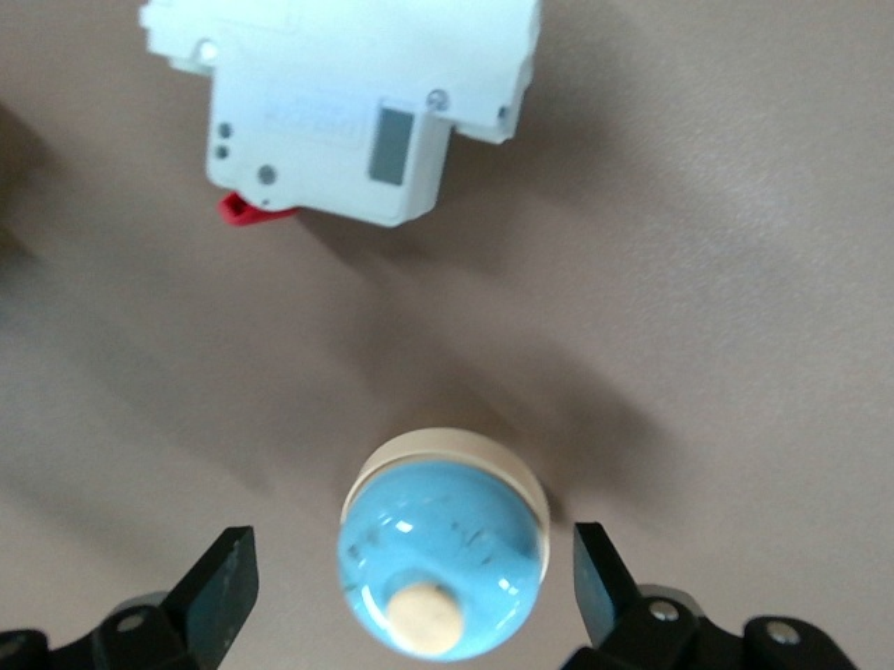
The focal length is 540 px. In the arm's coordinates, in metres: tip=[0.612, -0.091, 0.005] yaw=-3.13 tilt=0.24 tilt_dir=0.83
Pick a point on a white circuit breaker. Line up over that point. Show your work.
White circuit breaker: at (340, 97)
Where the gripper would land: (414, 533)
Offset right in the image ~ -0.007 m
Offset up in the image ~ 0.119 m
Image right, in the arm's axes = (cos(yaw), sin(yaw)) = (cos(-3.13), sin(-3.13)) = (-1.000, -0.012)
Image up, in the arm's axes = (-sin(yaw), cos(yaw)) = (0.012, -1.000)
Move = offset right * image right + offset up * image up = -0.007 * (-1.000, -0.012) + 0.119 * (0.012, -1.000) = (0.008, -0.119) m
Target = tip + move = (0.612, -0.091) + (0.008, -0.119) = (0.620, -0.210) m
Distance to move = sqrt(0.008**2 + (-0.119)**2) = 0.119 m
Lined up already (within 0.02 m)? 0.119 >= 0.02, so no
